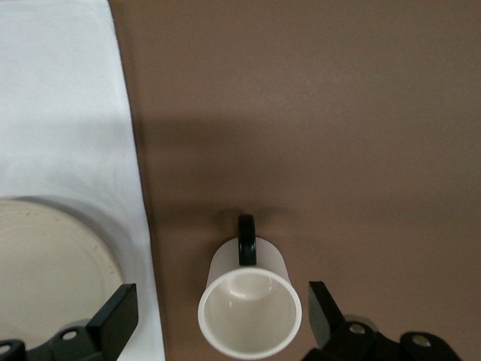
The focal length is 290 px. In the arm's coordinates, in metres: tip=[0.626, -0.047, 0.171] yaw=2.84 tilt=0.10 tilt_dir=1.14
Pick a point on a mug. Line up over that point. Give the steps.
Mug: at (249, 312)
Going straight down, the gripper lands at: (233, 200)
Offset right in the picture ≈ 0.017 m
Offset up in the picture ≈ -0.130 m
Picture right, in the arm's axes = (cos(yaw), sin(yaw)) = (cos(2.84), sin(2.84)) = (-0.955, 0.297)
Picture up, in the arm's axes = (-sin(yaw), cos(yaw)) = (-0.297, -0.955)
Move = offset right × picture right + offset up × picture up = 0.017 × (-0.955, 0.297) + (-0.130) × (-0.297, -0.955) = (0.022, 0.129) m
New position = tip + move = (0.626, -0.047) + (0.022, 0.129) = (0.648, 0.082) m
Length of the move = √(0.022² + 0.129²) = 0.131 m
Lined up already (within 0.02 m)? 0.131 ≥ 0.02, so no
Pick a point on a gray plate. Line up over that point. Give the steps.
Gray plate: at (45, 264)
Going straight down, the gripper lands at: (233, 200)
Offset right in the picture ≈ -0.227 m
Offset up in the picture ≈ -0.075 m
Picture right, in the arm's axes = (cos(yaw), sin(yaw)) = (cos(2.84), sin(2.84)) = (-0.955, 0.297)
Picture up, in the arm's axes = (-sin(yaw), cos(yaw)) = (-0.297, -0.955)
Move = offset right × picture right + offset up × picture up = -0.227 × (-0.955, 0.297) + (-0.075) × (-0.297, -0.955) = (0.239, 0.004) m
New position = tip + move = (0.626, -0.047) + (0.239, 0.004) = (0.865, -0.043) m
Length of the move = √(0.239² + 0.004²) = 0.239 m
Lined up already (within 0.02 m)? 0.239 ≥ 0.02, so no
